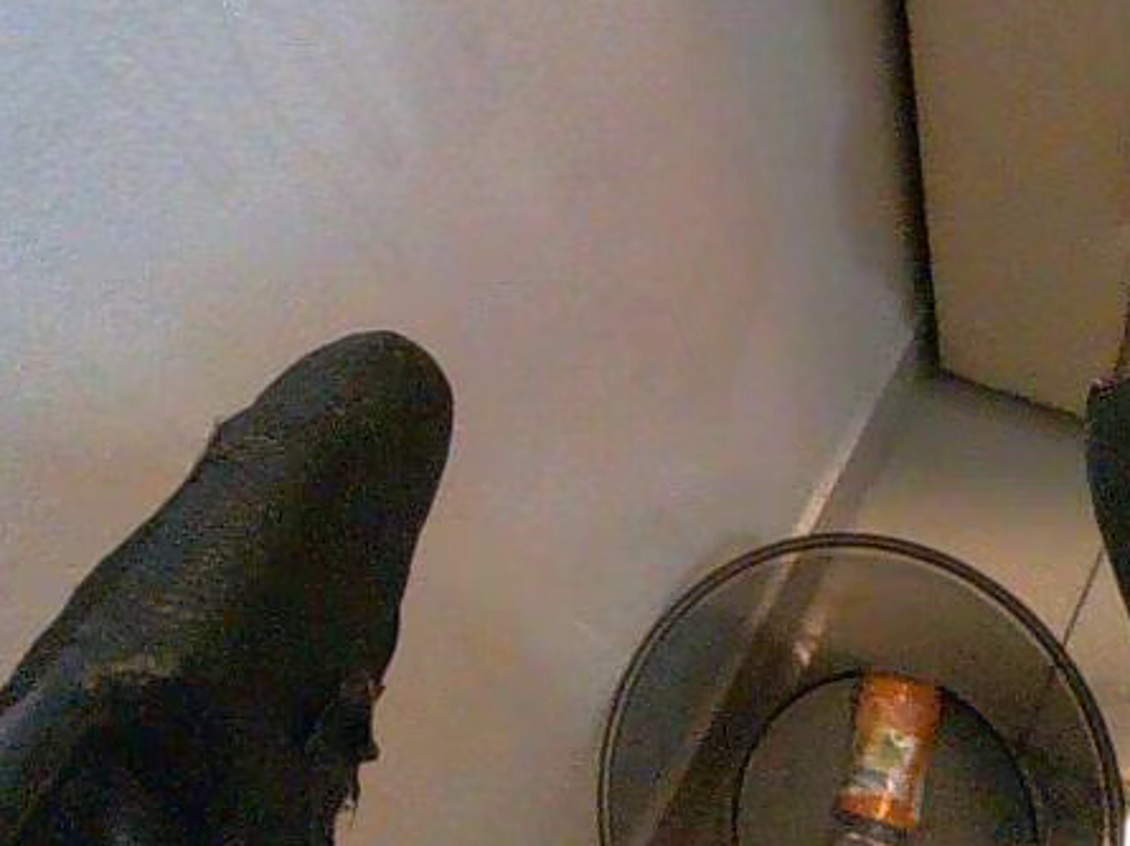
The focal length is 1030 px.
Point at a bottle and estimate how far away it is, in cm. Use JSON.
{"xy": [900, 712], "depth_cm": 68.7}
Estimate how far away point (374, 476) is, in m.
0.08
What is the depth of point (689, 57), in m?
0.39
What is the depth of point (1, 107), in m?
0.19
